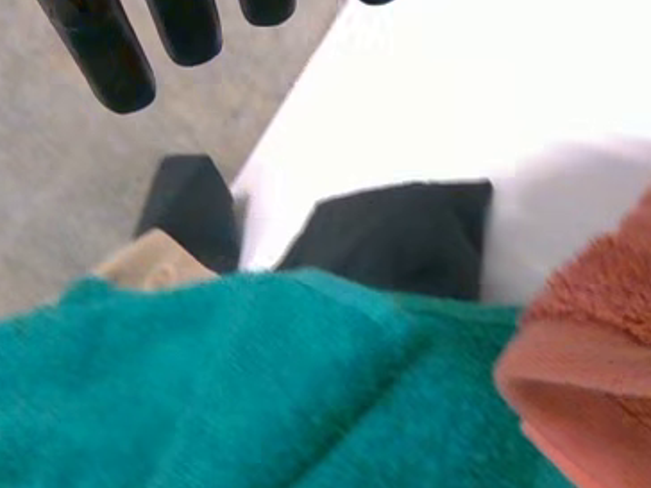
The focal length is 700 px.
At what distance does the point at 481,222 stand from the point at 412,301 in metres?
0.066

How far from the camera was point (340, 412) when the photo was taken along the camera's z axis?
17.4 centimetres

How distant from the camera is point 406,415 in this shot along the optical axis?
0.557 ft

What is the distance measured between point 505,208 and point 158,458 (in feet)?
0.484

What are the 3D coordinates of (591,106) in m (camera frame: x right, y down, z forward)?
(0.091, -0.047, 0.234)

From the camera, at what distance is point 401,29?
43.6 cm

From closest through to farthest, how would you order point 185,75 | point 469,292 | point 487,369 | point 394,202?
point 487,369, point 469,292, point 394,202, point 185,75

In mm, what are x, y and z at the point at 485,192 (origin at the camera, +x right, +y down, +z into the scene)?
(59, -19, 256)

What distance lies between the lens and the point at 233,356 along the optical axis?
20.3cm

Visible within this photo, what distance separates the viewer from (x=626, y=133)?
212 millimetres

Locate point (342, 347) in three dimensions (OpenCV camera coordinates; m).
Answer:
(0.005, 0.027, 0.183)

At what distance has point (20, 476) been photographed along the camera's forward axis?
26.7cm

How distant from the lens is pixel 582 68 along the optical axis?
9.78 inches

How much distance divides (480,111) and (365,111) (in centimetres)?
13.2

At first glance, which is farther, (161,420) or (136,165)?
(136,165)

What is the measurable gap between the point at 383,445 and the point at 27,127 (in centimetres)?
49.7

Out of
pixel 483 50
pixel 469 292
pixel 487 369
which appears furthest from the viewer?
pixel 483 50

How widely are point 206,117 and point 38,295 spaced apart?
8.22 inches

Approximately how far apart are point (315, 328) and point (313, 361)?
0.011m

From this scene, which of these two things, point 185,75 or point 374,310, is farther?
point 185,75

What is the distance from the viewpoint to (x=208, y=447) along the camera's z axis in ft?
0.596

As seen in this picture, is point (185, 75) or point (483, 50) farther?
point (185, 75)

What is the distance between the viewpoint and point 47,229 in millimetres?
604
